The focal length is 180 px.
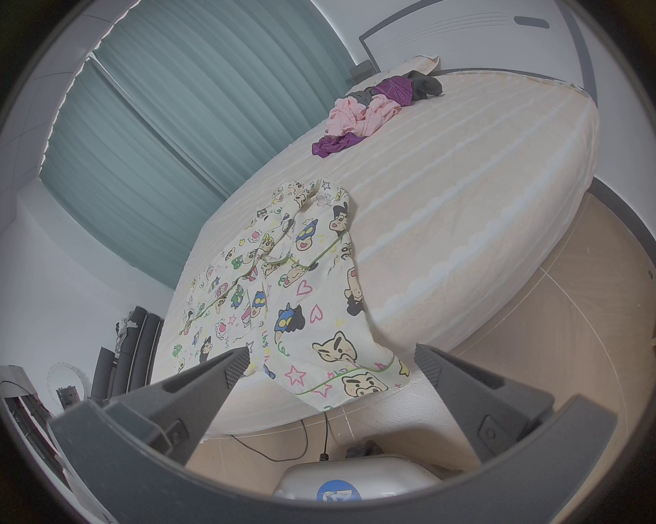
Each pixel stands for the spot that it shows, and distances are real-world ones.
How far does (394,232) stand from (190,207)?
2.04 meters

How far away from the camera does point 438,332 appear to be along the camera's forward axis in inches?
7.35

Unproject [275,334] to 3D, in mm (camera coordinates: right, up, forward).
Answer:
(-71, -97, 223)

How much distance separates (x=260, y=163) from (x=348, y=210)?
1594 mm

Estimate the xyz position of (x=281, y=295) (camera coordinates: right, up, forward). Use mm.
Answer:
(-68, -49, 251)

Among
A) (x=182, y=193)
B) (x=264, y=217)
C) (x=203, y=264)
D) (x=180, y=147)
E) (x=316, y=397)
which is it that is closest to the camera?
(x=316, y=397)

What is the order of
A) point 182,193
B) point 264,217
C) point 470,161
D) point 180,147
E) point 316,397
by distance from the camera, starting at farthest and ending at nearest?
point 182,193, point 180,147, point 264,217, point 470,161, point 316,397

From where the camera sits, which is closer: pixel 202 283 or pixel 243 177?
pixel 202 283

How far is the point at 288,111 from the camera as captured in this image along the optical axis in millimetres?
1244

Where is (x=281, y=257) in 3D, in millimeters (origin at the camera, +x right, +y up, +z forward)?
(-84, 9, 317)

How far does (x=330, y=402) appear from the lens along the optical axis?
0.582 feet

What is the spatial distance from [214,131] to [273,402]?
1866 mm

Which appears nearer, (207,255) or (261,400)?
(261,400)

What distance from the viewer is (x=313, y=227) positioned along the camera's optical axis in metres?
0.27

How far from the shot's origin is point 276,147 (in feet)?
4.69

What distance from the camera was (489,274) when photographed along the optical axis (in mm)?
158

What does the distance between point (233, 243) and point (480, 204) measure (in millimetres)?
572

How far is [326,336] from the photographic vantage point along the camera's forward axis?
0.600ft

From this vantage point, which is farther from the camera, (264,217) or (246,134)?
(246,134)

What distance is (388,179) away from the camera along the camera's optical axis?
0.29 m

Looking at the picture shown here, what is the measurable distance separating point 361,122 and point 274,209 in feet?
1.22

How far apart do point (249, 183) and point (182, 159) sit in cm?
87.9

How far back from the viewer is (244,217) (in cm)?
65.6
